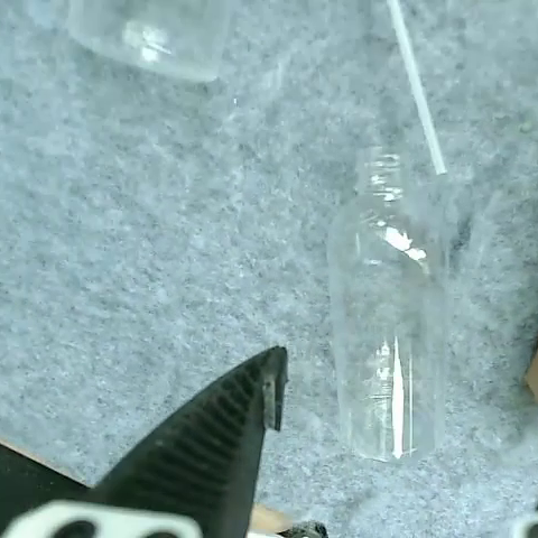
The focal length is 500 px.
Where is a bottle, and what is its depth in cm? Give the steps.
Position in the image: (385, 266)
Endpoints: (330, 306), (440, 300)
Span in pixels = √((440 - 330)² + (306 - 300)²) = 110 px
Actual span ≈ 4.4 cm
Distance from the camera = focal length · actual span / span in pixels = 500 · 4.4 / 110 = 20.0 cm
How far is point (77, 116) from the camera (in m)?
0.175
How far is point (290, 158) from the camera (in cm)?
18.0
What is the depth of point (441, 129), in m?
0.174
